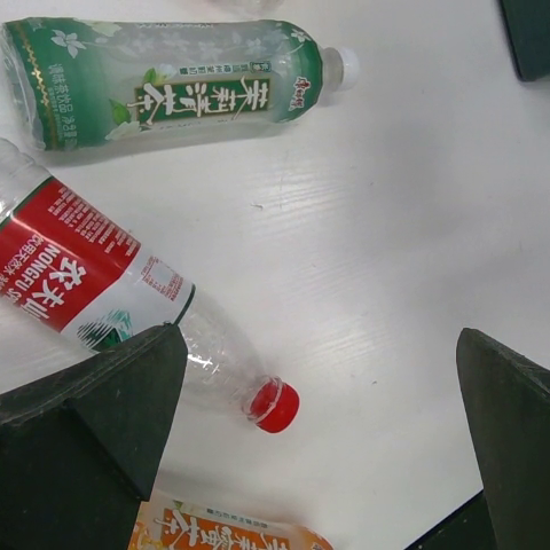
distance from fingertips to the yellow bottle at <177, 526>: 18cm
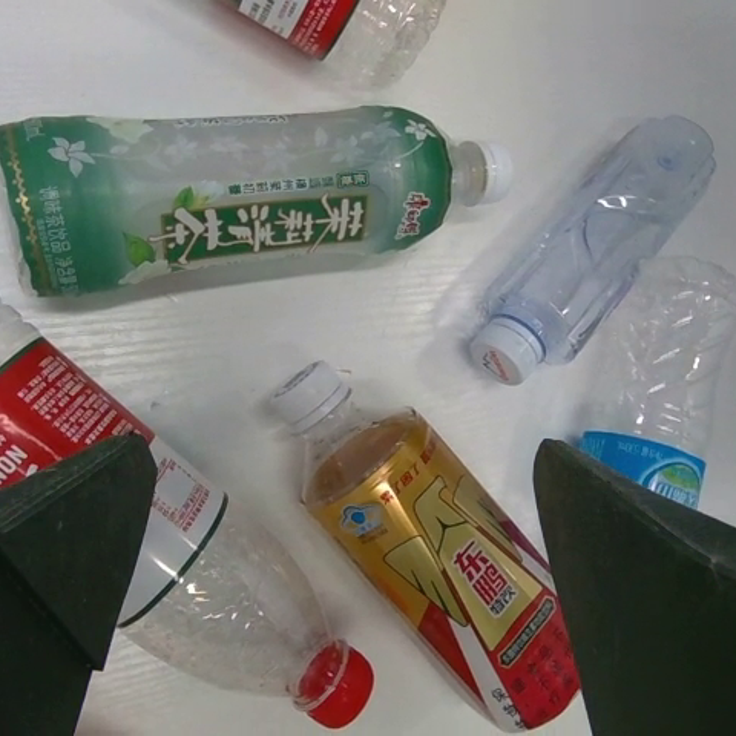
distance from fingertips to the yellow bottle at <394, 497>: 12cm
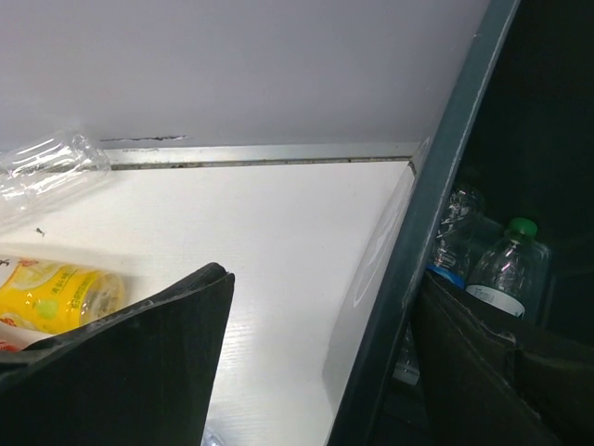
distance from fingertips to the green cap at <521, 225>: 39cm
